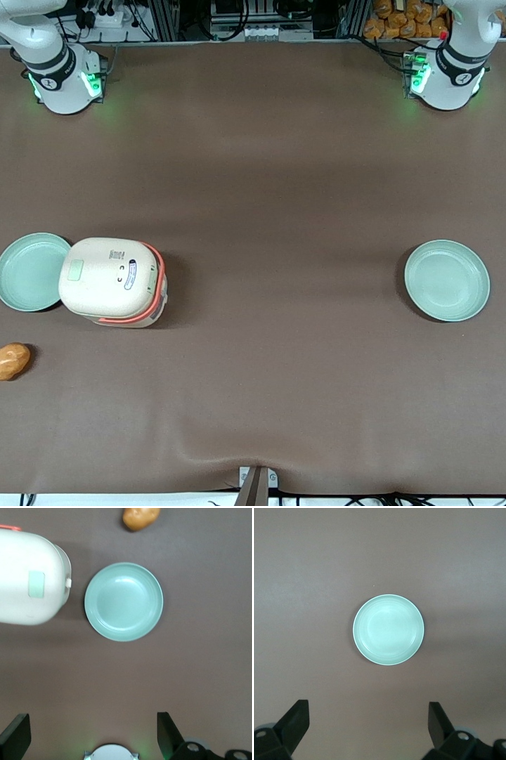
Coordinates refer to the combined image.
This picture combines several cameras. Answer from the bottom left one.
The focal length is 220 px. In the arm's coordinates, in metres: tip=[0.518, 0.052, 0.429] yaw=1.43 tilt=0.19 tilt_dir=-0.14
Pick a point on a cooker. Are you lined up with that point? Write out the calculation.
Cooker: at (12, 575)
Spot straight below the gripper: (105, 606)
Gap right in the picture ≈ -0.151 m
Gap up in the picture ≈ 0.089 m
Picture right, in the arm's axes = (cos(yaw), sin(yaw)) = (cos(1.43), sin(1.43)) = (0.140, 0.990)
Picture up, in the arm's axes = (-sin(yaw), cos(yaw)) = (-0.990, 0.140)
Move = gap right * picture right + gap up * picture up = -0.151 * (0.140, 0.990) + 0.089 * (-0.990, 0.140) = (-0.109, -0.137) m
Target = tip + move = (0.518, 0.052) + (-0.109, -0.137) = (0.409, -0.085) m
Distance to move = sqrt((-0.109)^2 + (-0.137)^2) = 0.175 m
Lined up (within 0.02 m)? 0.175 >= 0.02, so no
